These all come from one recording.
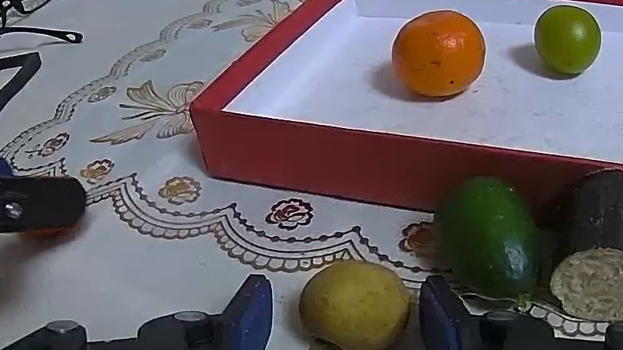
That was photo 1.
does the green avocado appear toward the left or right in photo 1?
Right
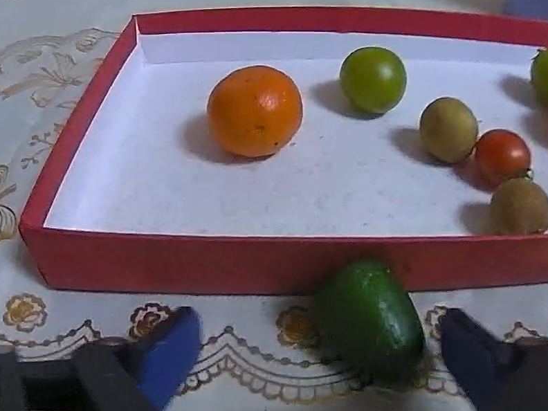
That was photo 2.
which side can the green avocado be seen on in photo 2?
Right
